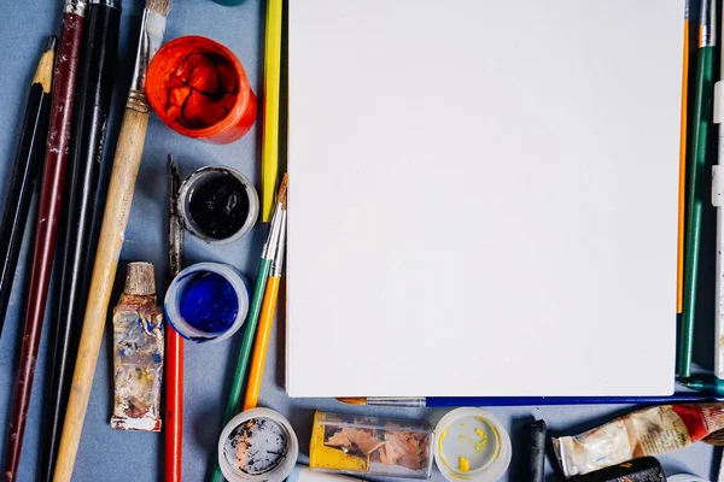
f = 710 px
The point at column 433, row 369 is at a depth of thirty-two centimetres.
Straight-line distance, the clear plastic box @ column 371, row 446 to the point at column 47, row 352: sixteen centimetres.
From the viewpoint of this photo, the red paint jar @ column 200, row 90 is thirty-one centimetres away.
